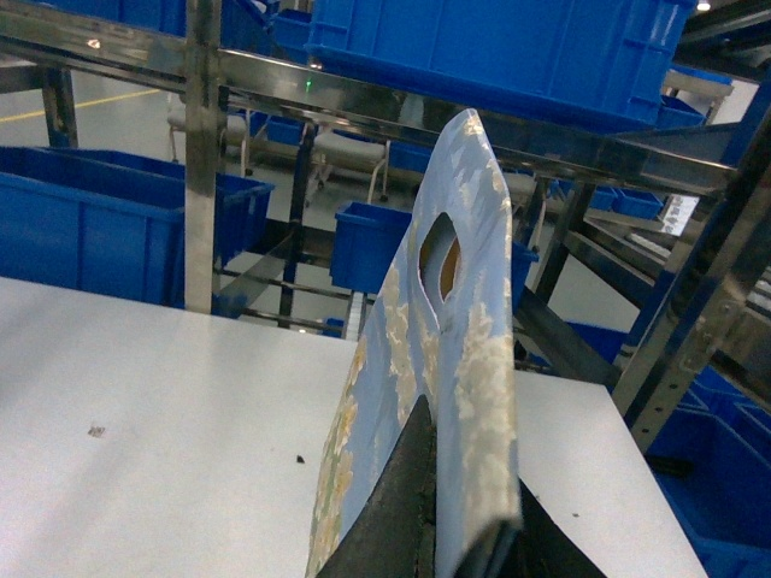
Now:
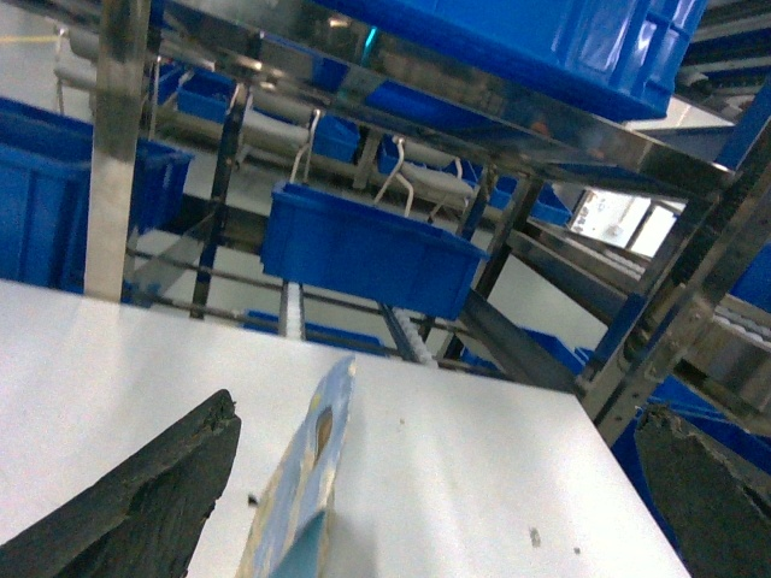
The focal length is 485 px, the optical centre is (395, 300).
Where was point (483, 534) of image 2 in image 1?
hidden
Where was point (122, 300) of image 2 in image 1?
[212, 312]
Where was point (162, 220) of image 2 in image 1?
[250, 243]
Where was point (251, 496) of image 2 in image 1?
[299, 456]
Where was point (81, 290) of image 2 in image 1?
[183, 306]
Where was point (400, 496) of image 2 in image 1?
hidden
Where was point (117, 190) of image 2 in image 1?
[204, 229]
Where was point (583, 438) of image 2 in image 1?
[607, 424]
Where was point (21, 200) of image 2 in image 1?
[141, 239]
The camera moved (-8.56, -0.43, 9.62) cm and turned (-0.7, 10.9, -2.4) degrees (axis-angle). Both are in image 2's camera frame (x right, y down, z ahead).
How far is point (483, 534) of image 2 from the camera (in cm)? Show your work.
Match in image 1: hidden, so can't triangulate
Estimated depth ~ 43.1 cm
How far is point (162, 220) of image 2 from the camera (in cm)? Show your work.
Match in image 1: (250, 243)
Lens distortion: small
Corrected for the turn = (250, 243) rotated by (0.7, -10.9, 2.4) degrees = (145, 224)
Disparity in x = 145 - 162 = -17 px
Pixels from centre = 145 - 395 = -250 px
Depth = (focal length * move right - pixels from centre * move ahead) / disparity = (485 * (-8.56) - (-250) * 9.62) / (-17) = (-4151.6 - (-2405)) / (-17) = -1746.6 / (-17) = 102.7 cm
